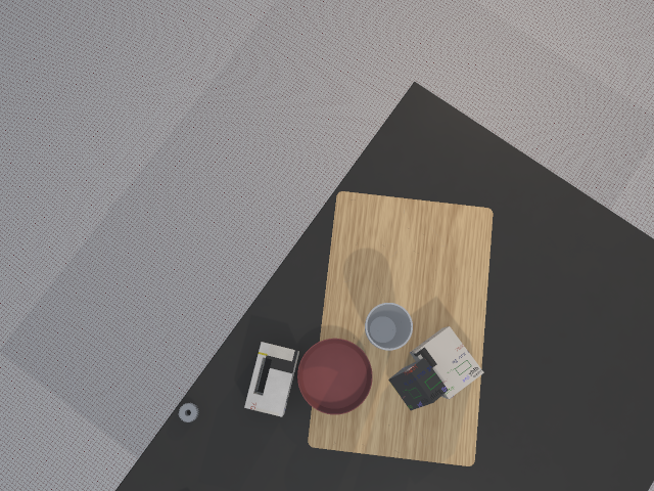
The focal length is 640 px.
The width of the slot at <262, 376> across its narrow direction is 1.7 cm.
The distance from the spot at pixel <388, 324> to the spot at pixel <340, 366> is 11.6 cm.
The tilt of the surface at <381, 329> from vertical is 90 deg.
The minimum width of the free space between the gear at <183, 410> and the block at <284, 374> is 8.9 cm.
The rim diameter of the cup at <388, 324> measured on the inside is 7.3 cm.
